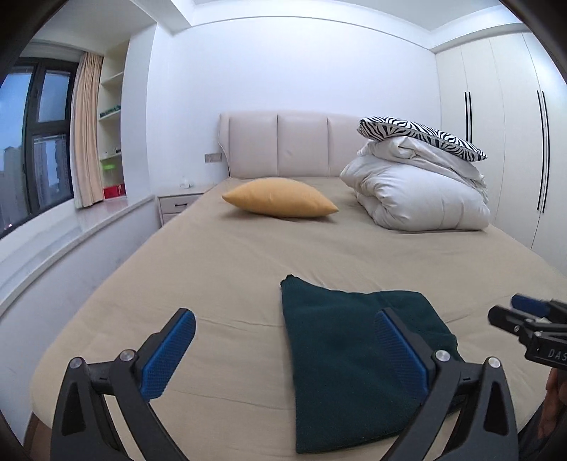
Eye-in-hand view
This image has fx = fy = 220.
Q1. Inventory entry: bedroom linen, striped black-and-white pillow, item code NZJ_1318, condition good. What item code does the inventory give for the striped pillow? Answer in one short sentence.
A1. The item code is NZJ_1318.

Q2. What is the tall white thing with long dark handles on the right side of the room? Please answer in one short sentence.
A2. It is a built-in wardrobe.

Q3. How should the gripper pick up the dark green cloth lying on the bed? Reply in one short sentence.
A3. Pinch a fold or edge of the cloth between the fingers and lift it gently.

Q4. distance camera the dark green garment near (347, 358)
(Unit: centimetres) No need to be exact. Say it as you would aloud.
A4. twenty-three centimetres

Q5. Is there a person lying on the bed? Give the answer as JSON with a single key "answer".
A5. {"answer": "no"}

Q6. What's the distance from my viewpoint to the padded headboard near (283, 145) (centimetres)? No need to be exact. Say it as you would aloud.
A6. one hundred seventy centimetres

